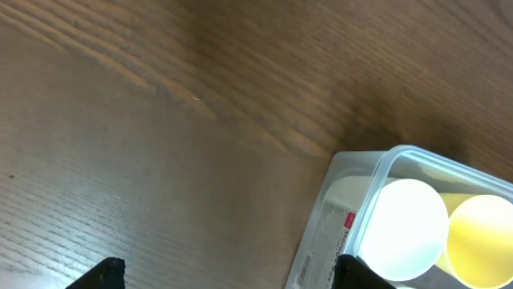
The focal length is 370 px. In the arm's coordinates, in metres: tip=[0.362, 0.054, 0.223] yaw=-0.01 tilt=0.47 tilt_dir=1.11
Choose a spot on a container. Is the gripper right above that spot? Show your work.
Container: pixel (315, 263)
Where the gripper would land: (163, 175)
Gap right in the image: about 0.122 m
Gap up in the image: about -0.069 m
Image right, in the arm's axes = (cos(yaw), sin(yaw)) = (cos(-0.01), sin(-0.01)) = (1.000, -0.010)
Image up, in the arm's axes = (-sin(yaw), cos(yaw)) = (0.010, 1.000)
Move = gap right * image right + gap up * image up = 0.122 * (1.000, -0.010) + (-0.069) * (0.010, 1.000) = (0.121, -0.070) m
Target = tip + move = (0.362, 0.054) + (0.121, -0.070) = (0.483, -0.016) m
Length of the move = sqrt(0.121^2 + (-0.070)^2) = 0.140 m
Lined up (within 0.02 m)? 0.140 >= 0.02, so no
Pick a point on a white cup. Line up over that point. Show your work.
White cup: pixel (402, 228)
Where the gripper would land: (163, 175)
Gap right in the image: about 0.174 m
Gap up in the image: about -0.033 m
Image right, in the arm's axes = (cos(yaw), sin(yaw)) = (cos(-0.01), sin(-0.01)) = (1.000, -0.010)
Image up, in the arm's axes = (-sin(yaw), cos(yaw)) = (0.010, 1.000)
Move = gap right * image right + gap up * image up = 0.174 * (1.000, -0.010) + (-0.033) * (0.010, 1.000) = (0.174, -0.035) m
Target = tip + move = (0.362, 0.054) + (0.174, -0.035) = (0.536, 0.019) m
Length of the move = sqrt(0.174^2 + (-0.035)^2) = 0.177 m
Lined up already (within 0.02 m)? 0.177 >= 0.02, so no
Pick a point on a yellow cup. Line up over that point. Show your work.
Yellow cup: pixel (485, 241)
Where the gripper would land: (163, 175)
Gap right in the image: about 0.261 m
Gap up in the image: about -0.049 m
Image right, in the arm's axes = (cos(yaw), sin(yaw)) = (cos(-0.01), sin(-0.01)) = (1.000, -0.010)
Image up, in the arm's axes = (-sin(yaw), cos(yaw)) = (0.010, 1.000)
Move = gap right * image right + gap up * image up = 0.261 * (1.000, -0.010) + (-0.049) * (0.010, 1.000) = (0.261, -0.052) m
Target = tip + move = (0.362, 0.054) + (0.261, -0.052) = (0.623, 0.002) m
Length of the move = sqrt(0.261^2 + (-0.052)^2) = 0.266 m
Lined up already (within 0.02 m)? 0.266 >= 0.02, so no
